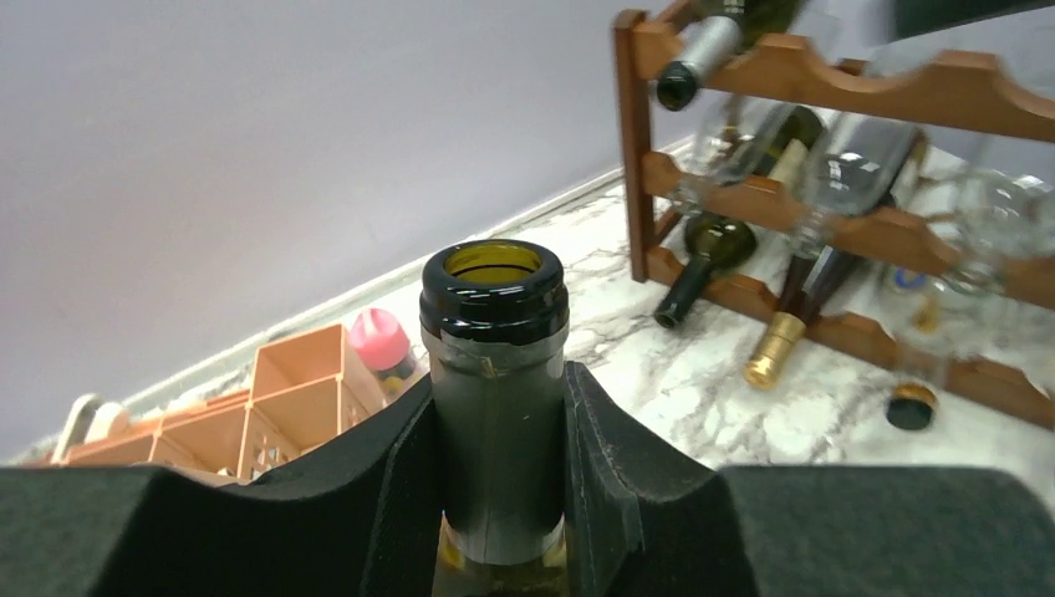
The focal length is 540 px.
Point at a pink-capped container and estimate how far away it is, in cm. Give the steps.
Position in the image: (378, 338)
Edge pixels: (365, 363), (407, 335)
Size in the image = √((407 − 365)² + (363 − 335)²) = 50 px
True size ≈ 4.0 cm
Depth = focal length × true size / size in the image = 540 × 4.0 / 50 = 43.2 cm
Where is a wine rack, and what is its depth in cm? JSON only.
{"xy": [957, 93], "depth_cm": 29.0}
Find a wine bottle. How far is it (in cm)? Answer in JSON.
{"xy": [719, 36], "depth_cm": 35.1}
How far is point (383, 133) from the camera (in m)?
0.557
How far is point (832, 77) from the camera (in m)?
0.326
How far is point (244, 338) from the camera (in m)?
0.639
